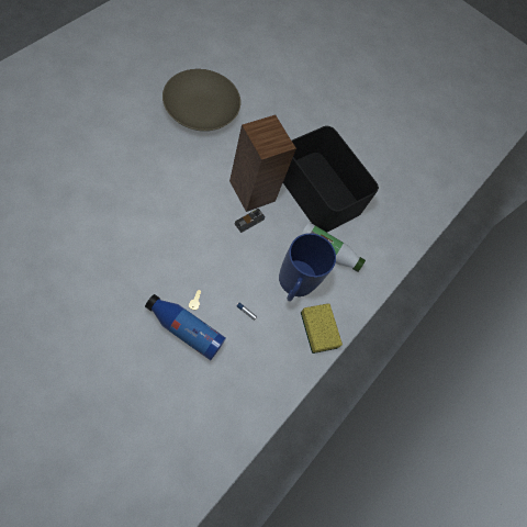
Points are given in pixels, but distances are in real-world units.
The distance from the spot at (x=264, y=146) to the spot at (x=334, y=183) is 10.9 in.
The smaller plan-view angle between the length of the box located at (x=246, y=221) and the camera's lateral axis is 36 degrees.
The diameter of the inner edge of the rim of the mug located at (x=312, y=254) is 3.3 in.
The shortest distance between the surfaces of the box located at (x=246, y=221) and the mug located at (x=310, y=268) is 4.1 in.
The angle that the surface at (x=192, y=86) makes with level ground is 36 degrees.
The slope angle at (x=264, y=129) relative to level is 0 degrees.
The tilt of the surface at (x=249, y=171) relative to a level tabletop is 90 degrees.
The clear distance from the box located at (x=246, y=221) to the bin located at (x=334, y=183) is 3.5 in.
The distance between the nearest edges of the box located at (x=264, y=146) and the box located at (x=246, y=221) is 0.3 in.
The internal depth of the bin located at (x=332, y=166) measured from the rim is 3.5 in.
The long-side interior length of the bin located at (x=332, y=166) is 7.1 in.
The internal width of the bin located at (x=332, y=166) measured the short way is 4.8 in.
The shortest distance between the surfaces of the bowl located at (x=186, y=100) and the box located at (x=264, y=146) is 4.3 in.
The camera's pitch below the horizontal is 64 degrees.
